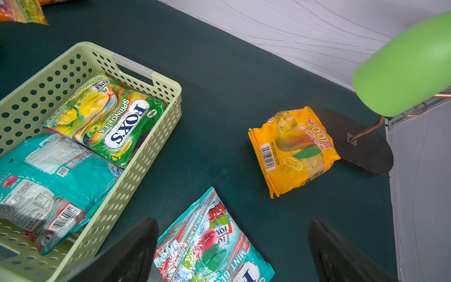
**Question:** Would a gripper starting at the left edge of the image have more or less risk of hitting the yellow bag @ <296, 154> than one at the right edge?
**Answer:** less

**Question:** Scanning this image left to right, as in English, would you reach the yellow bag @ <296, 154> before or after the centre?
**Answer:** after

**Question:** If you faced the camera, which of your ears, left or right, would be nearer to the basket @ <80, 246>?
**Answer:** right

